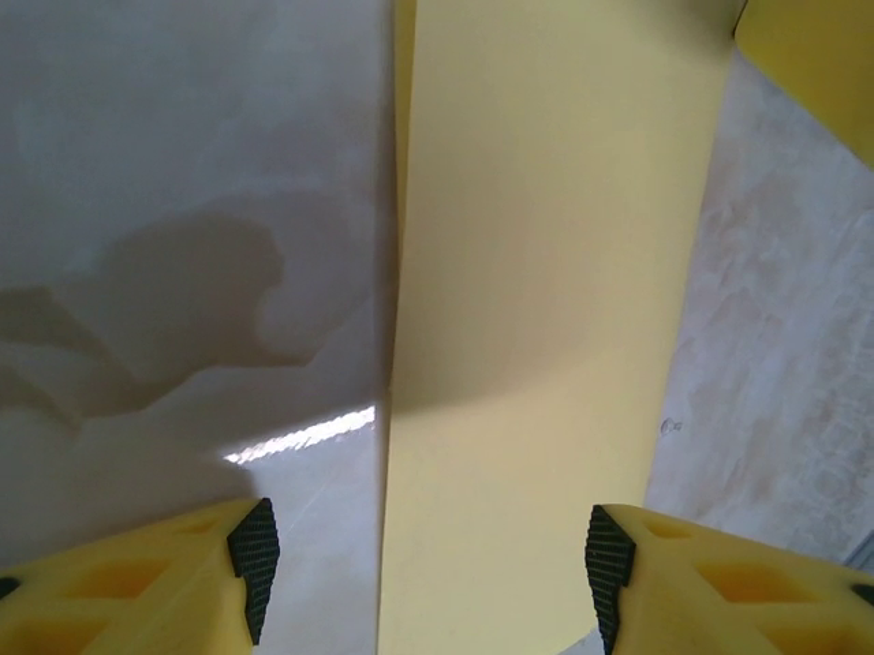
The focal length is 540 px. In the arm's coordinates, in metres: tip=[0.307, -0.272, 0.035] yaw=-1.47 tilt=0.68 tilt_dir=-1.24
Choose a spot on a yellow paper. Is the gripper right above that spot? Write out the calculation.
Yellow paper: pixel (563, 115)
Where the gripper would land: (371, 477)
Offset right in the image ≈ 0.048 m
Offset up in the image ≈ 0.070 m
Image right, in the arm's axes = (cos(yaw), sin(yaw)) = (cos(-1.47), sin(-1.47)) = (0.101, -0.995)
Image up, in the arm's axes = (-sin(yaw), cos(yaw)) = (0.995, 0.101)
Move = offset right · image right + offset up · image up = 0.048 · (0.101, -0.995) + 0.070 · (0.995, 0.101) = (0.074, -0.041) m
Target = tip + move = (0.307, -0.272) + (0.074, -0.041) = (0.381, -0.313) m
Distance to move = √(0.074² + (-0.041)²) = 0.085 m
Lined up (within 0.02 m)? 0.085 ≥ 0.02, so no
